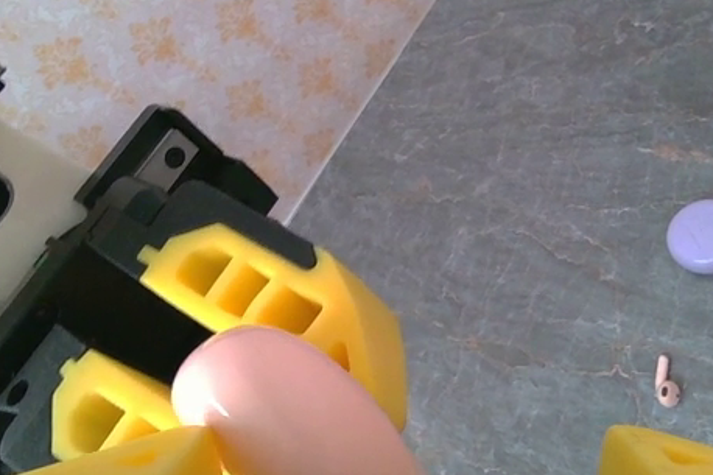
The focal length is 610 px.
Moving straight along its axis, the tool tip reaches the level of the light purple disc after 0.272 m.
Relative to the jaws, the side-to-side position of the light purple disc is 0.189 m right.
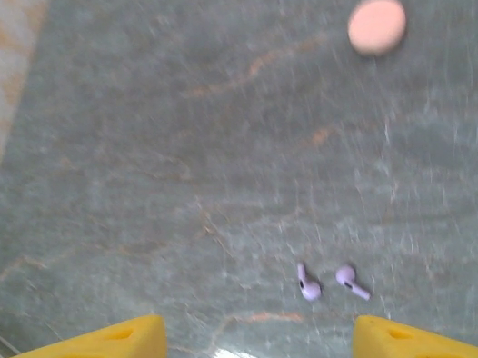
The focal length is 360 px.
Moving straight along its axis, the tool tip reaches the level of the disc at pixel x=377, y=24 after 0.276 m.
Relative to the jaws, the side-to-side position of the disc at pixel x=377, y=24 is 0.104 m right.
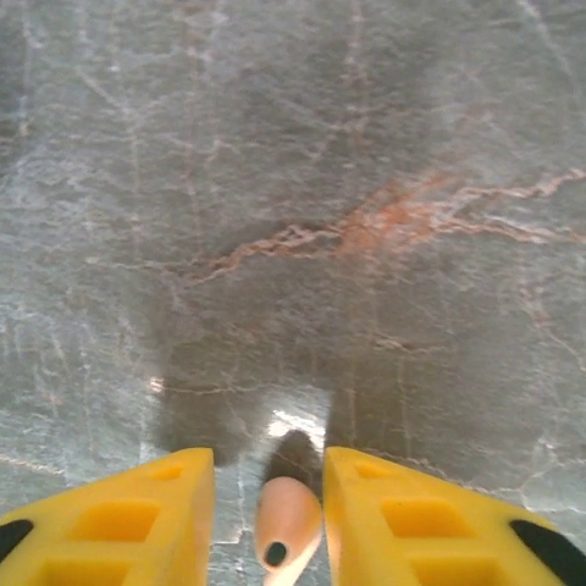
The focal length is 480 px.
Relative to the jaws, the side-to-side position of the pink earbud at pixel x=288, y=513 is 0.004 m right.
